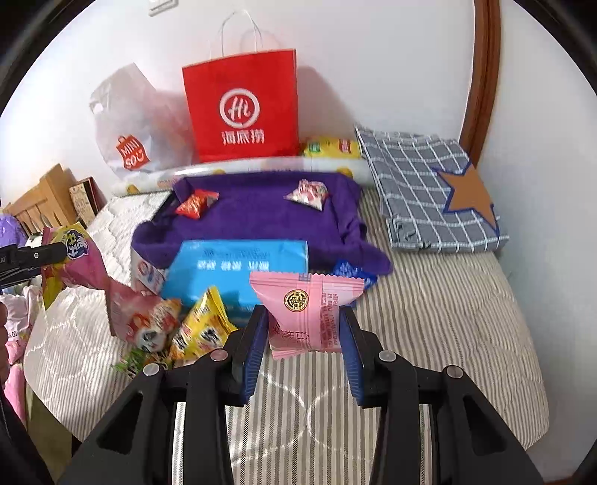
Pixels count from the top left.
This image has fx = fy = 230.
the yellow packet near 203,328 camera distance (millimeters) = 180
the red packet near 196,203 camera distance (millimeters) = 367
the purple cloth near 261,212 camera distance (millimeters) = 378
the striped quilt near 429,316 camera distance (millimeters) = 247
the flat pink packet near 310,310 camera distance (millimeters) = 107
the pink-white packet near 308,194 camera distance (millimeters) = 383
